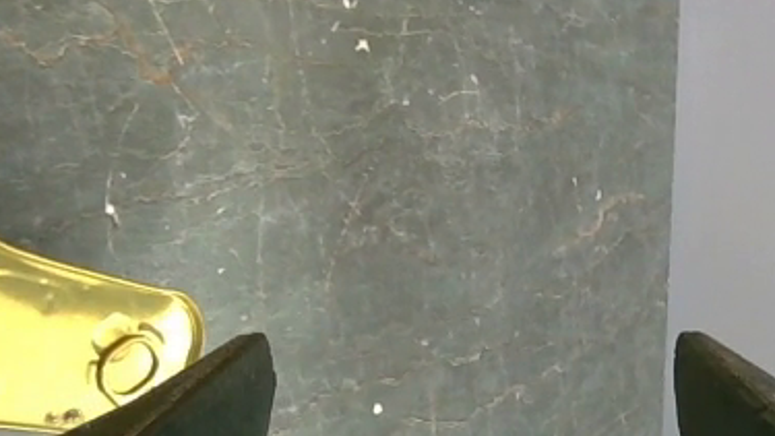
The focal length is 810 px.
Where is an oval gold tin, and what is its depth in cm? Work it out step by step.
Location: (11, 337)
Edge pixels: (20, 428), (68, 265)
Apparent size = sqrt((68 - 20)^2 + (428 - 265)^2) = 170 px
Physical size: about 5.1 cm
Depth = focal length * physical size / apparent size = 810 * 5.1 / 170 = 24.3 cm
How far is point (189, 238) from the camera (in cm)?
35.2
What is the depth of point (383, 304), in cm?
46.3
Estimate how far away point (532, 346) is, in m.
0.608
